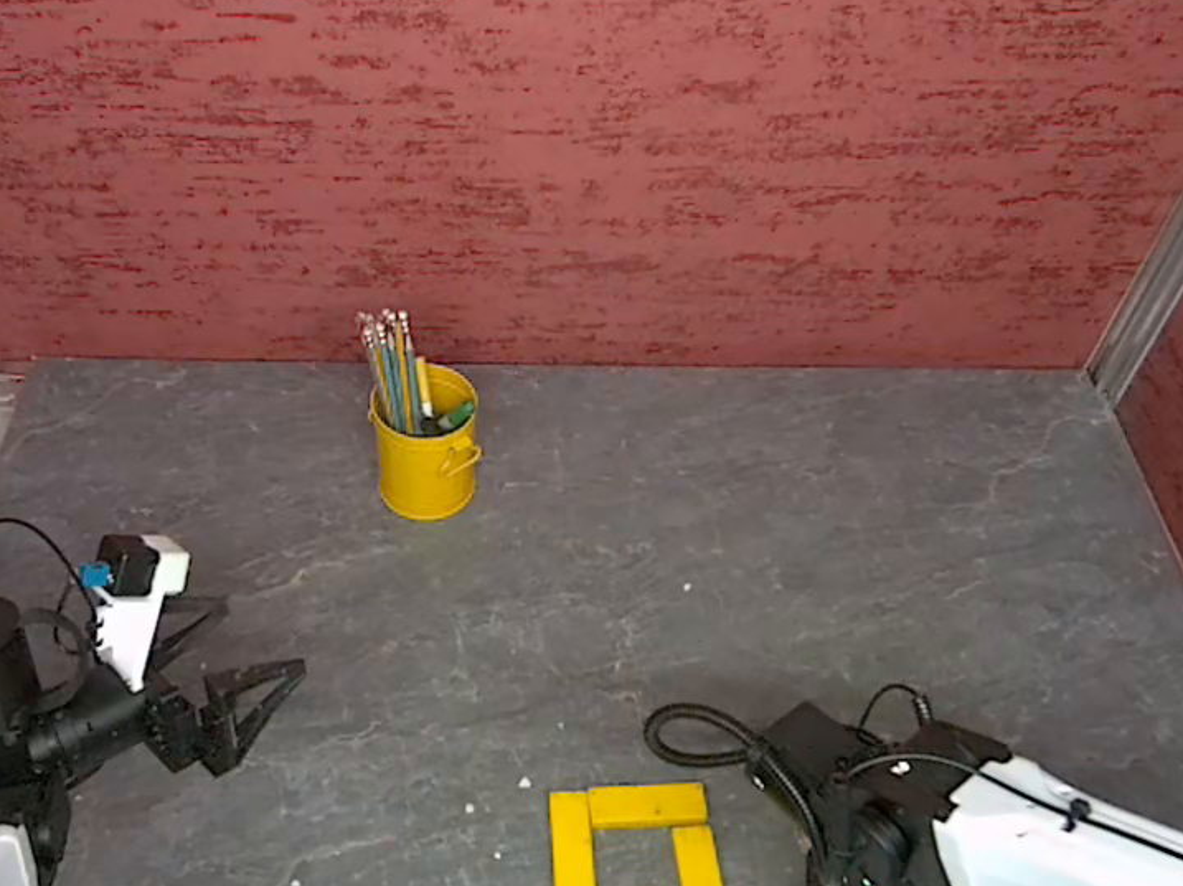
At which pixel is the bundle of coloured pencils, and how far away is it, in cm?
(395, 372), 103.9 cm
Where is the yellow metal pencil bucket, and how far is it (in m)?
(424, 475), 1.059 m
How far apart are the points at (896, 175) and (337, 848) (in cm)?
76.0
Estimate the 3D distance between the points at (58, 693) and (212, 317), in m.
0.57
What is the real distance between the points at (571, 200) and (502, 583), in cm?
35.7
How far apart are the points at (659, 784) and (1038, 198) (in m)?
0.65
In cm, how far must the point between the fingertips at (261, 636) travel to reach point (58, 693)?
14.3
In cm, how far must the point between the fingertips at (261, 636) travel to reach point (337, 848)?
19.9
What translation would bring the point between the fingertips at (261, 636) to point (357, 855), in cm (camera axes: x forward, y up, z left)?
8.7, -17.9, -5.7
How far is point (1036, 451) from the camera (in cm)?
118.0
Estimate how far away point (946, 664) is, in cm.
102.0
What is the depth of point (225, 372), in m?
1.23
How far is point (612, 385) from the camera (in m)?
1.24
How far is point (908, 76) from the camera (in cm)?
100.6
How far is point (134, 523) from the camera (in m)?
1.11
